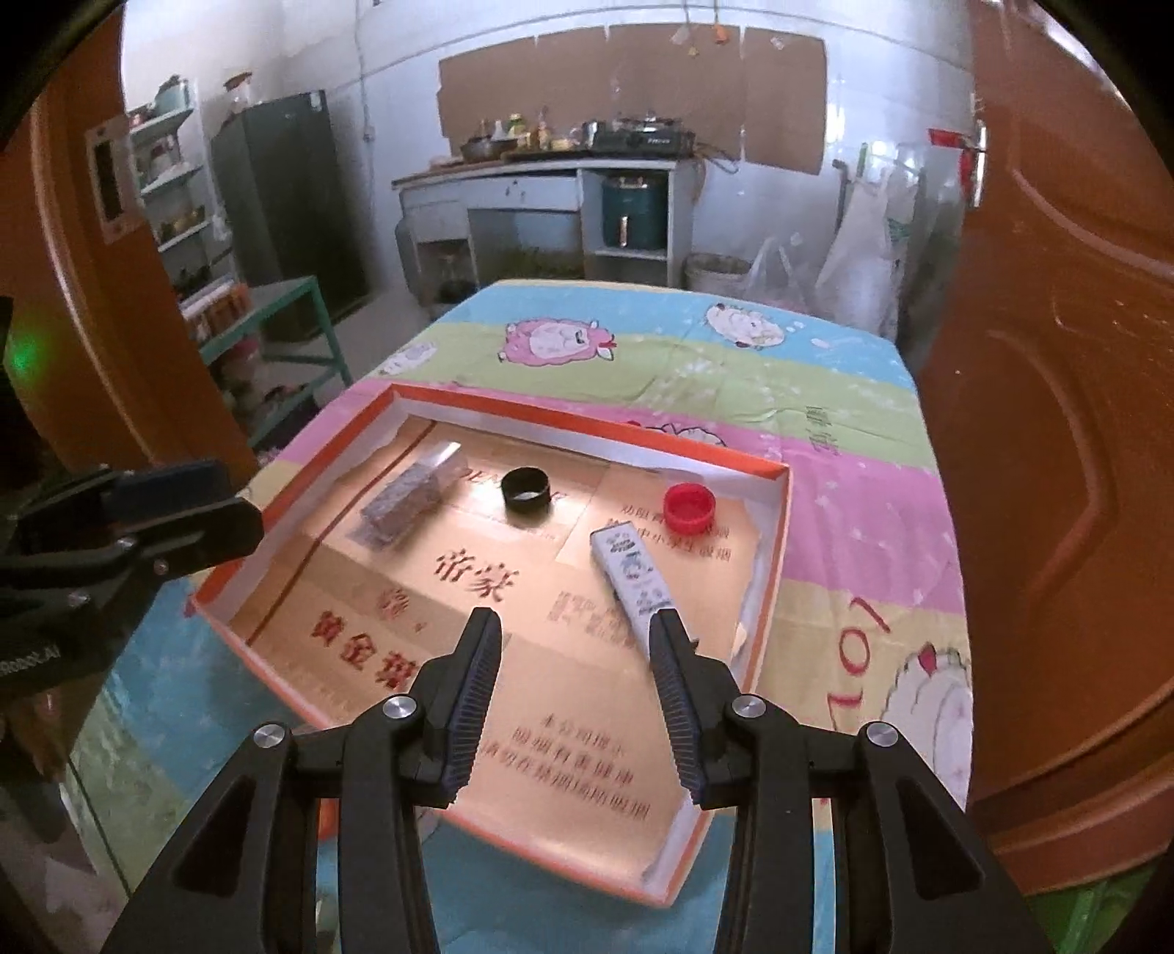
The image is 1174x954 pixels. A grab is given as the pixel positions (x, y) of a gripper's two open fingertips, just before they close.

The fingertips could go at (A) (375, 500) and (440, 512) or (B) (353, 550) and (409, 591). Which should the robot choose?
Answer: A

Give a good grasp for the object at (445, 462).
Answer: [[401, 465], [466, 500]]

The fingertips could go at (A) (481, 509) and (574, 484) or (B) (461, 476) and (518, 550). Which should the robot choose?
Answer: A

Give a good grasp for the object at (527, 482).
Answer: [[486, 500], [566, 484]]

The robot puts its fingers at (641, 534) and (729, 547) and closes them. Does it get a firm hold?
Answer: No

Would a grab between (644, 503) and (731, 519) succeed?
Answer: Yes

